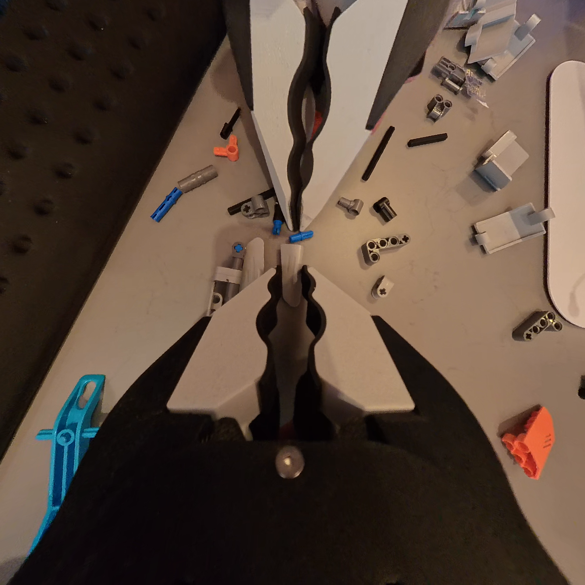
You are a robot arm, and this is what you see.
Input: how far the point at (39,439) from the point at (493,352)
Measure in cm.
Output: 26.4 cm
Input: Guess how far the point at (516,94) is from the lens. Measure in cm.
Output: 20.0 cm
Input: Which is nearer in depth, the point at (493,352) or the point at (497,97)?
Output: The point at (493,352)
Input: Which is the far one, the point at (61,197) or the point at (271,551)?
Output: The point at (61,197)
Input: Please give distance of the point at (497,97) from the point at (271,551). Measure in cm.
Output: 30.3 cm
